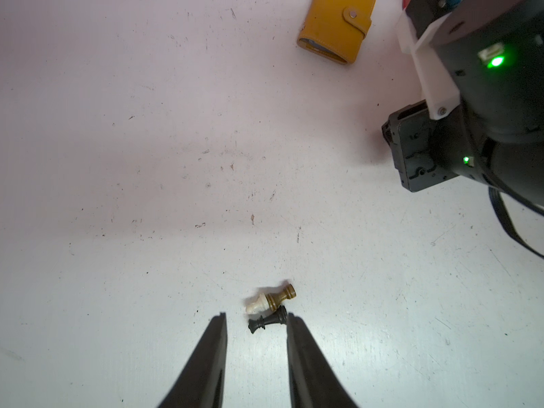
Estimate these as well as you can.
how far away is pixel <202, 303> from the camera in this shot 24.1 centimeters.
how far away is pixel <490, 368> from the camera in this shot 27.5 centimeters.
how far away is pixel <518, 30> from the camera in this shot 10.5 centimeters.
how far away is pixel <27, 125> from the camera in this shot 24.1 centimeters.
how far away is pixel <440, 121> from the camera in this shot 20.3 centimeters.
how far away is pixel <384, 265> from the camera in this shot 27.5 centimeters.
